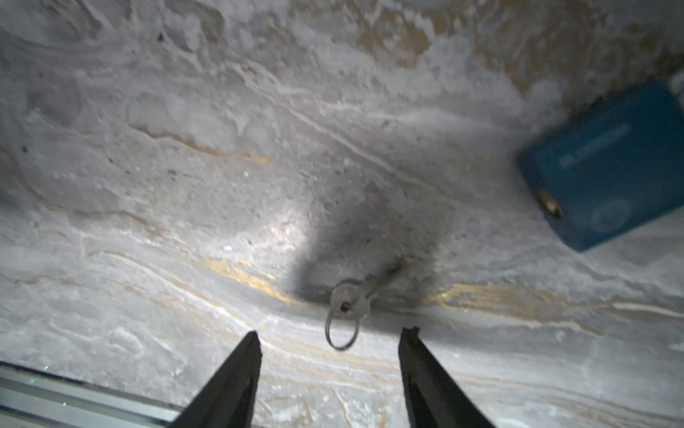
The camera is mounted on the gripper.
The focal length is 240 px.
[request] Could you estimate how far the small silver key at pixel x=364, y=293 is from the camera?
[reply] about 11.0 centimeters
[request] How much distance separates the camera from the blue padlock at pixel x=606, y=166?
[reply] about 7.0 centimeters
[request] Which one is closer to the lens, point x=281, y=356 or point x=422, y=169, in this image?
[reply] point x=422, y=169
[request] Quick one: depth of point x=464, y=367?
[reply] about 11.1 centimeters
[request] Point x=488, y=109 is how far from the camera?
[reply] about 8.3 centimeters
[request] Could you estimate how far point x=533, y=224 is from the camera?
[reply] about 9.0 centimeters
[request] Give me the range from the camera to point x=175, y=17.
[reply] about 9.3 centimeters
